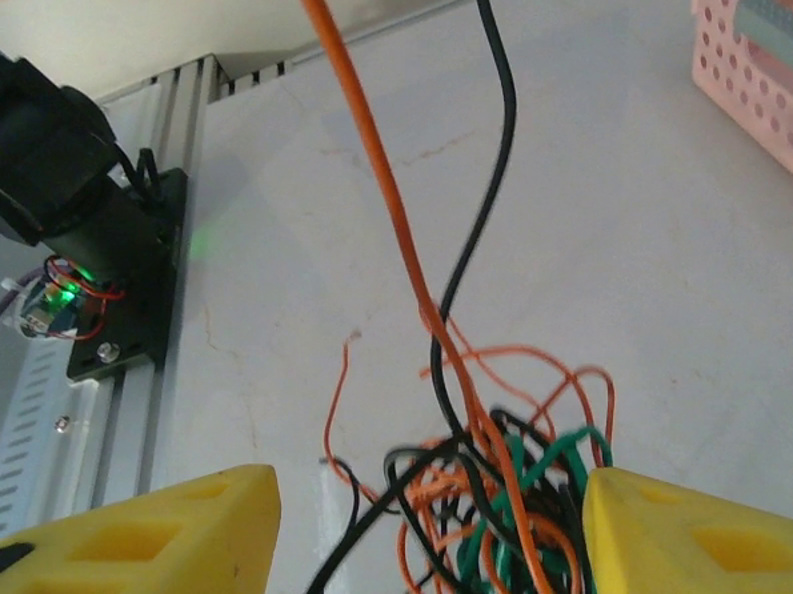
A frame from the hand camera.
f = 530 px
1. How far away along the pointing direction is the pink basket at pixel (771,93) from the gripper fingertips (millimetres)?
227 mm.
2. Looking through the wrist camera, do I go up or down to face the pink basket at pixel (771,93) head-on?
Move the hand up.
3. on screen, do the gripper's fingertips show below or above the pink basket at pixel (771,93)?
In the camera image, the gripper's fingertips are below the pink basket at pixel (771,93).
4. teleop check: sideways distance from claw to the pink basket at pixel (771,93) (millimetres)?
Maybe 179 mm to the right.
